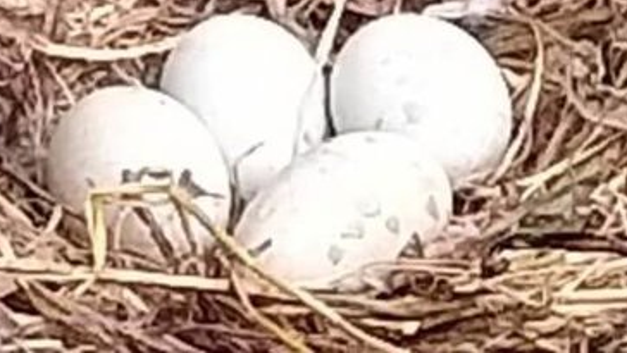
What's the depth to the speckled egg at pixel (347, 212)? No need to be exact.
roughly 4 feet
What's the depth to the surface at (117, 38)? No need to be exact.
roughly 5 feet
Estimate how far from the lens the surface at (316, 81) is. No need to be exact.
roughly 5 feet
